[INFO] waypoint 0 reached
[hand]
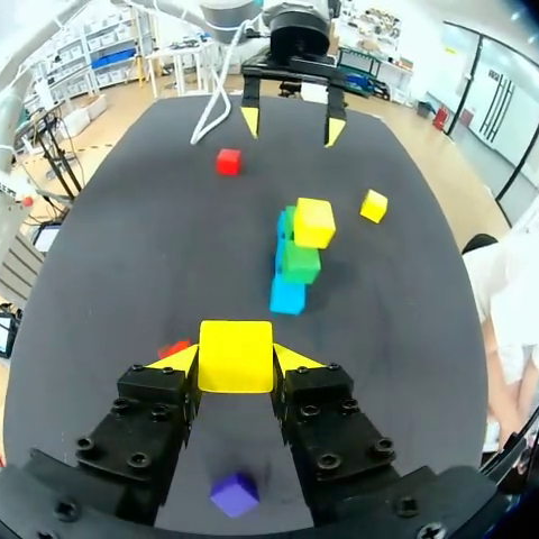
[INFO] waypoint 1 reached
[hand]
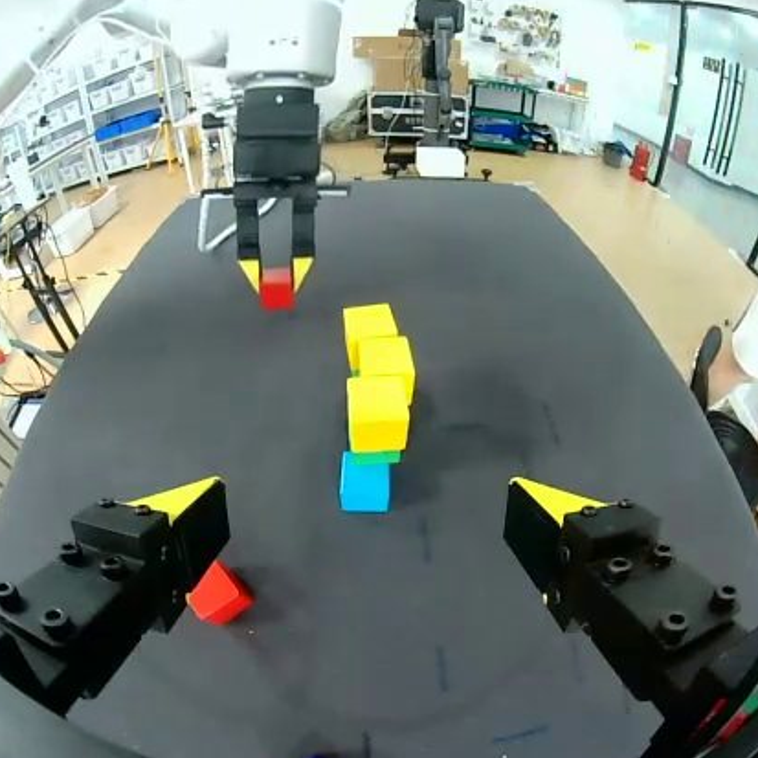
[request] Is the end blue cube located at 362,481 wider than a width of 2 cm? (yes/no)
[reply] yes
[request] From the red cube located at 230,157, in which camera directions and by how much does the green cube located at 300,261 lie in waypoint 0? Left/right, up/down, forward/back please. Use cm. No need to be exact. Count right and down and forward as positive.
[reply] [+7, +15, -13]
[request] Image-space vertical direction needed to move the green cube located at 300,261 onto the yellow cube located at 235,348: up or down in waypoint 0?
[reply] down
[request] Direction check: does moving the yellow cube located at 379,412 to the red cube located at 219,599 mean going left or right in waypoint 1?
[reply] left
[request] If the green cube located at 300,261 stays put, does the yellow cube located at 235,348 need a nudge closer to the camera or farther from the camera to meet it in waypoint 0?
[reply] farther
